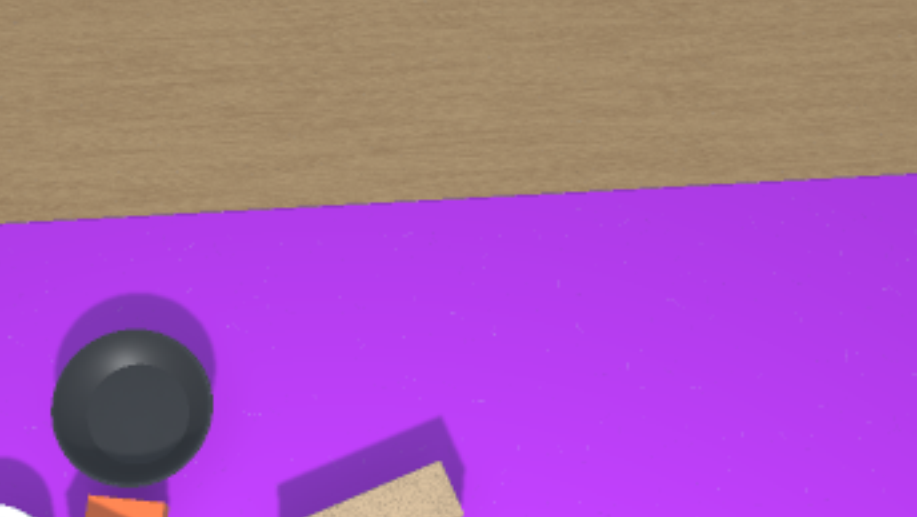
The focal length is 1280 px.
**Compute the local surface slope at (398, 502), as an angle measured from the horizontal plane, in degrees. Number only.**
0

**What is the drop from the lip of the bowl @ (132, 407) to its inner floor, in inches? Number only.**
1.2

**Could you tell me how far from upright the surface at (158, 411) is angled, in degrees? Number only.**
90

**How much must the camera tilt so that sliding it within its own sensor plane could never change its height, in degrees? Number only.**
19

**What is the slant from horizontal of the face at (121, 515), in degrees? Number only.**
1

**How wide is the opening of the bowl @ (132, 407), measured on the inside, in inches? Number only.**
5.6

